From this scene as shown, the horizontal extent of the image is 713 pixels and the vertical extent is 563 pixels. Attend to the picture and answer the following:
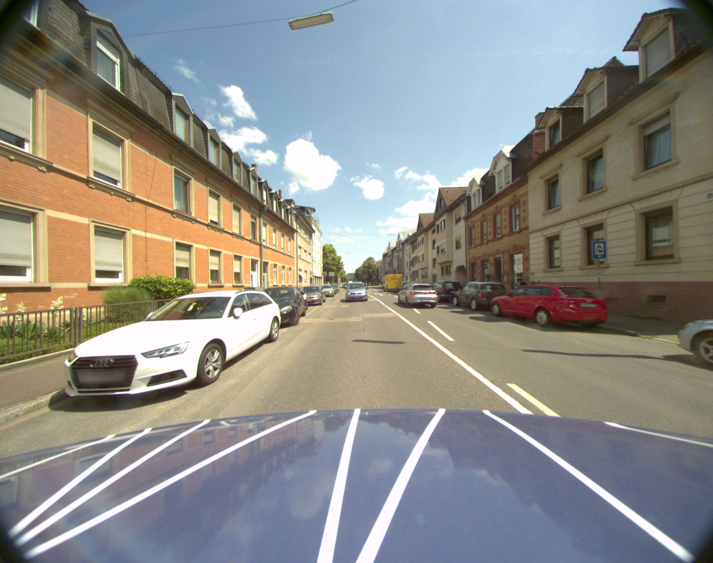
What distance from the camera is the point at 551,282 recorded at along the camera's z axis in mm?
13687

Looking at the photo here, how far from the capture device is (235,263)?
16.4m

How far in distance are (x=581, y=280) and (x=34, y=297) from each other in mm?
19630

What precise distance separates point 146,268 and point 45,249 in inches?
121

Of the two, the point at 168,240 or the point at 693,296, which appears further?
the point at 168,240

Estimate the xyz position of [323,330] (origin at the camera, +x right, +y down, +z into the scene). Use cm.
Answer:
(-122, 163, 889)

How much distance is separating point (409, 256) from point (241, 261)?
143 ft

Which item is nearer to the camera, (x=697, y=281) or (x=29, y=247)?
(x=29, y=247)

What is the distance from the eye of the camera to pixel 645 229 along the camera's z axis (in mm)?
9247

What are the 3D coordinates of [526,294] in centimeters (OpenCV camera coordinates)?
(617, 36, 917)

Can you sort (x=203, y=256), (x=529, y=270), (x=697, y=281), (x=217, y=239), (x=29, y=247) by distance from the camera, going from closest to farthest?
(x=29, y=247) < (x=697, y=281) < (x=203, y=256) < (x=217, y=239) < (x=529, y=270)

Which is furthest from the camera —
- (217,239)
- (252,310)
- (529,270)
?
(529,270)

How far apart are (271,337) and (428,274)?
36.5 meters

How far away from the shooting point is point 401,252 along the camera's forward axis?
60546 millimetres

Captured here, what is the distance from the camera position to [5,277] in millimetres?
6370

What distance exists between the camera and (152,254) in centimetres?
994

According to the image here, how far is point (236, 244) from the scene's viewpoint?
1626cm

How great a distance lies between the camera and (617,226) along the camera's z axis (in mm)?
10048

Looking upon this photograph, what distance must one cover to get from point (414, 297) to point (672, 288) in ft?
30.0

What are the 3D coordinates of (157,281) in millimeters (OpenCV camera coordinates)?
(-7099, -89, 8862)

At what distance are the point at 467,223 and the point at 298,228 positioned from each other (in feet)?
64.6

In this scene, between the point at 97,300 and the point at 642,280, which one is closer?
the point at 97,300

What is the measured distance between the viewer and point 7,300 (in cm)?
595
